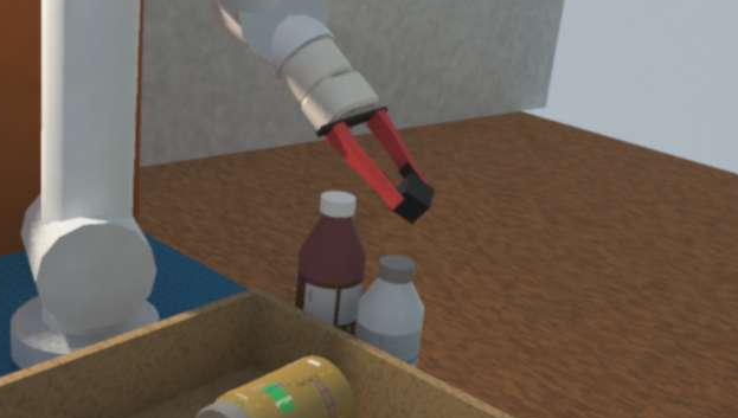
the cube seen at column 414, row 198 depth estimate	92 cm
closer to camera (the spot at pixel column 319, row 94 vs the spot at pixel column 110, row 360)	the spot at pixel column 110, row 360
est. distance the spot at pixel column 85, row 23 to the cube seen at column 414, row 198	36 cm
